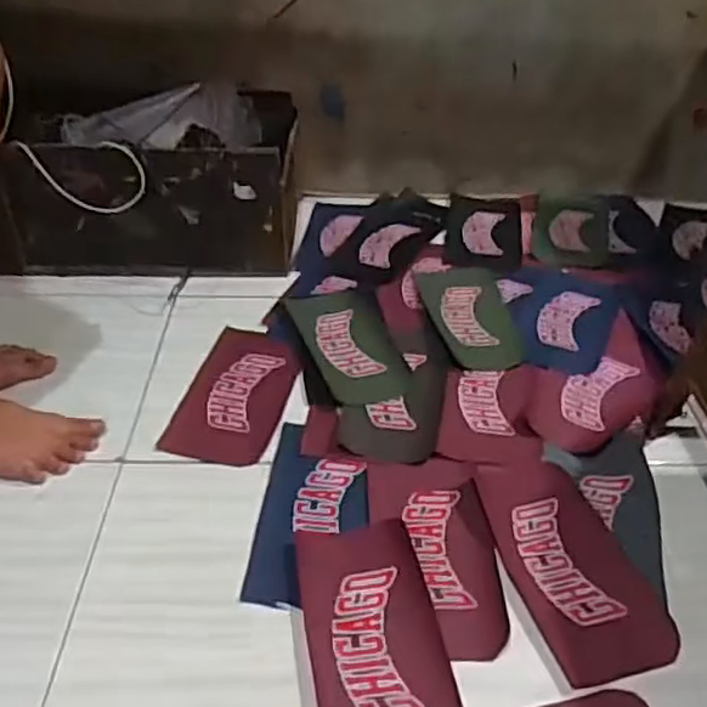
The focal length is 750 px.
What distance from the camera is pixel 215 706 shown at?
74.4cm

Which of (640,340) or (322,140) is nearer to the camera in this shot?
(640,340)

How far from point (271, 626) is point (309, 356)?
470mm

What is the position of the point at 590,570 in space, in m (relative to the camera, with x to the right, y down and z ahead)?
(0.275, 0.251, 0.870)

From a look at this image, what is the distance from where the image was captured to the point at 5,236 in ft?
4.207

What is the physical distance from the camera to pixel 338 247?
144.9 cm

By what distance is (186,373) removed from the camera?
113.6cm

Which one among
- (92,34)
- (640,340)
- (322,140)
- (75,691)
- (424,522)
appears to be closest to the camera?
(75,691)

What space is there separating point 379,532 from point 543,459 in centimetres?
26.3

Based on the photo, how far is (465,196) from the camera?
1.664 m

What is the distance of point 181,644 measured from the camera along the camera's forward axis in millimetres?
785

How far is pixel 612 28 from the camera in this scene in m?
1.438

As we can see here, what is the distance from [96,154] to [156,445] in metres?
0.546

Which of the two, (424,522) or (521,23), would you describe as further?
(521,23)

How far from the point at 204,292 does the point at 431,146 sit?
0.606 meters

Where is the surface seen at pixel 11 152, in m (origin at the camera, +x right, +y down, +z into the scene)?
(-0.558, -0.328, 1.225)

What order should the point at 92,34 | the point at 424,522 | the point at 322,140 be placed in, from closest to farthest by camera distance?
the point at 424,522, the point at 92,34, the point at 322,140

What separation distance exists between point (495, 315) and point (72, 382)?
2.245 ft

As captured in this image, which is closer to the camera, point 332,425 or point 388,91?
point 332,425

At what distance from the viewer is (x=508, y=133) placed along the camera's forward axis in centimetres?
156.6

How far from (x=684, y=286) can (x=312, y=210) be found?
2.432 ft

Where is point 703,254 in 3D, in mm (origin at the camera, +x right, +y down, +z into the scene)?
(674, -191, 1445)

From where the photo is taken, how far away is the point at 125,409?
105.6 centimetres
